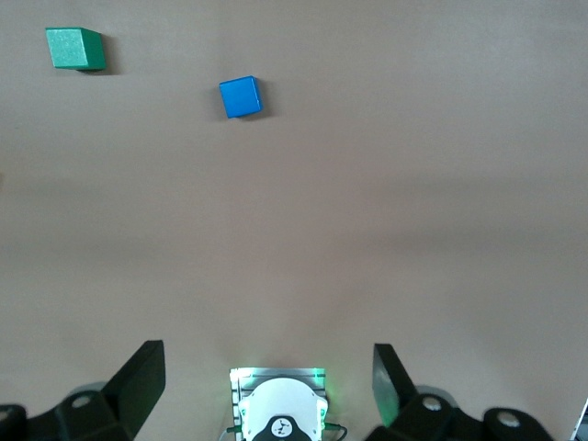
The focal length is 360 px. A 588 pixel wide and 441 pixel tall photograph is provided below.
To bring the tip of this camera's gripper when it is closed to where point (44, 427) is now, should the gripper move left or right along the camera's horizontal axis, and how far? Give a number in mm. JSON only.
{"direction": "left", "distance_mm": 61}

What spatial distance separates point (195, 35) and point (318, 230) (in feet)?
1.185

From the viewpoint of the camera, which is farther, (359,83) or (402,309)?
(402,309)

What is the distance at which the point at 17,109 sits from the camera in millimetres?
552

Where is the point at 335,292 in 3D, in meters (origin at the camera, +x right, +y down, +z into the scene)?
(0.074, 0.133, 0.668)

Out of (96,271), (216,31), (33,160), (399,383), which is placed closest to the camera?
(399,383)

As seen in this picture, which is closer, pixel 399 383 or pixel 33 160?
pixel 399 383

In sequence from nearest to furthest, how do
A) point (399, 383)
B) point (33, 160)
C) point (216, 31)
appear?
point (399, 383) → point (216, 31) → point (33, 160)

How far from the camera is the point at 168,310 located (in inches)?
26.61

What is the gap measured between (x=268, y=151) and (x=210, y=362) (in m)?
0.443

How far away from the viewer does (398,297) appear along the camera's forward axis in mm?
673

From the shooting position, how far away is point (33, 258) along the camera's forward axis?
0.637 metres

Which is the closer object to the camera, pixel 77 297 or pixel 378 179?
pixel 378 179

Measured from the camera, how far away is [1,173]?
1.918ft

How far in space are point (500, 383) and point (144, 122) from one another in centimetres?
85.9

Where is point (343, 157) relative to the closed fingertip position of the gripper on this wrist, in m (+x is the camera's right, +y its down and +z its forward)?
(0.088, -0.165, 0.420)

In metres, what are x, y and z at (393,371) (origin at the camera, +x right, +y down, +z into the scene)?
(0.034, 0.052, 0.123)

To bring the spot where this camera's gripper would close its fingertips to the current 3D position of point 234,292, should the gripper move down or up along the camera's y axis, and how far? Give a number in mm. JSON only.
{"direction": "down", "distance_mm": 72}

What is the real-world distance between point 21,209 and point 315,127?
52.2 cm

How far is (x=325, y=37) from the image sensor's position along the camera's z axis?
0.525 meters

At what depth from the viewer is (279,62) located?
0.535 metres

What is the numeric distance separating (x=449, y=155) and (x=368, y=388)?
1.633ft

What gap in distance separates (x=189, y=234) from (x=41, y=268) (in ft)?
0.937

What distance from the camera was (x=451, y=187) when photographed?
60.3 centimetres

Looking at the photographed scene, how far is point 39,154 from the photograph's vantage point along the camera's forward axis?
576 millimetres

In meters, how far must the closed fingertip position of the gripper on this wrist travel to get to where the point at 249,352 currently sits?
0.589

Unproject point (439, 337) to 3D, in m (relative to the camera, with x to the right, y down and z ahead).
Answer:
(0.286, 0.231, 0.706)
